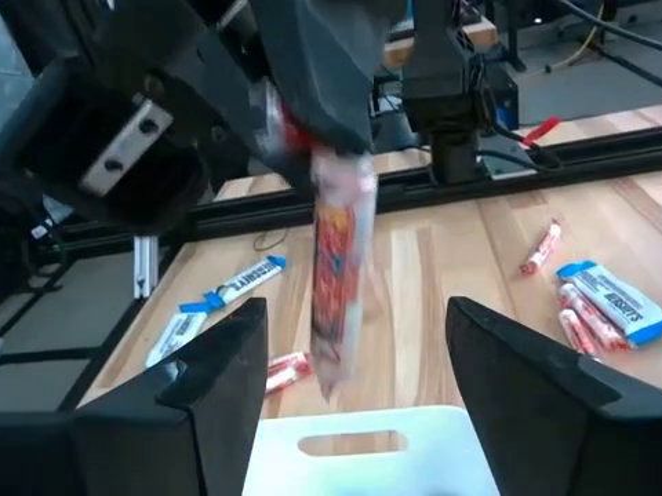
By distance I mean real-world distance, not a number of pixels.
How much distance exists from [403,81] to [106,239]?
1.486 feet

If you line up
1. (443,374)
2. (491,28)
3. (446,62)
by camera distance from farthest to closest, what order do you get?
(491,28) > (446,62) > (443,374)

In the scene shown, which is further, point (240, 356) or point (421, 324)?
point (421, 324)

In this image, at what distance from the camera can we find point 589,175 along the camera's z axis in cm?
49.1

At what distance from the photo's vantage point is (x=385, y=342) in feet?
1.195

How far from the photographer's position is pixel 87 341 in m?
0.493

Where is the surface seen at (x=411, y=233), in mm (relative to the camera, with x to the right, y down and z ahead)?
(88, -16, 490)

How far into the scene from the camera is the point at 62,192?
0.151 m

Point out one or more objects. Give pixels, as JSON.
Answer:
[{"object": "slim pinkish-white wrapped candy stick", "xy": [342, 277]}]

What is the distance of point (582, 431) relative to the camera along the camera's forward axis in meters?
0.062

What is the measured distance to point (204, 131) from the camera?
0.443ft

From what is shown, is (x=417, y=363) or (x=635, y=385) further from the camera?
(x=417, y=363)

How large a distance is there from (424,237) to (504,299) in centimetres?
12.6

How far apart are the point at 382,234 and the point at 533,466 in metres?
0.433

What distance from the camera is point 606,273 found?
35.6 centimetres

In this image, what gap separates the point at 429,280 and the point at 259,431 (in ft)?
0.779

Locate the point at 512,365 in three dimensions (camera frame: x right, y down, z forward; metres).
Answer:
(0.032, 0.021, 0.079)

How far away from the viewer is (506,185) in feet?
1.665
